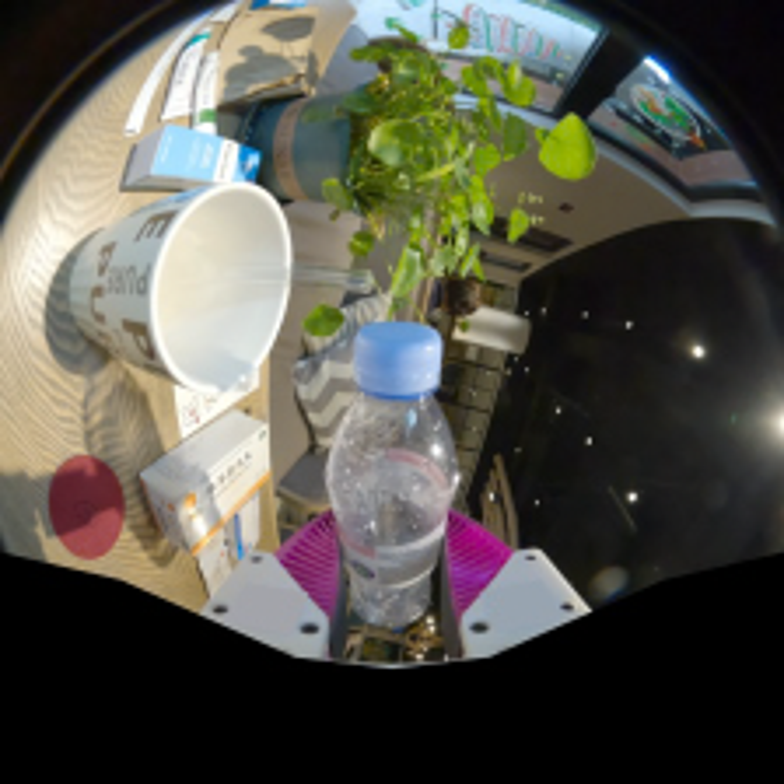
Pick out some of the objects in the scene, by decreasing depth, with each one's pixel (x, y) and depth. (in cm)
- gray patterned pillow: [323, 383], 102.8 cm
- cardboard box: [201, 491], 20.9 cm

